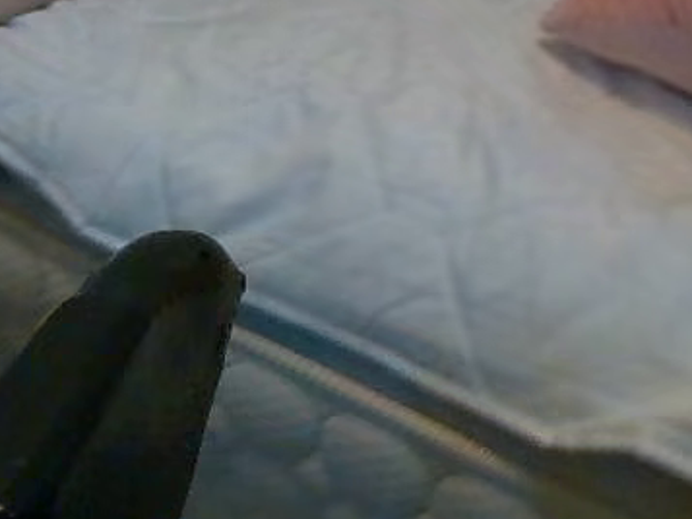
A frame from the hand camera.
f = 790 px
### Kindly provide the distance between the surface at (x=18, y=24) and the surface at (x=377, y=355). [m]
approximately 0.36 m

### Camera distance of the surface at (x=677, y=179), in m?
approximately 0.39 m

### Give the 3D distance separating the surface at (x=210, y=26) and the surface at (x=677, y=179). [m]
approximately 0.33 m

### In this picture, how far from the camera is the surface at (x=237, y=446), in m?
approximately 0.46 m

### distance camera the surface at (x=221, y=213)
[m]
approximately 0.42 m

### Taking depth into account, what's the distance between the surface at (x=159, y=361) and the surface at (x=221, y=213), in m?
approximately 0.35 m

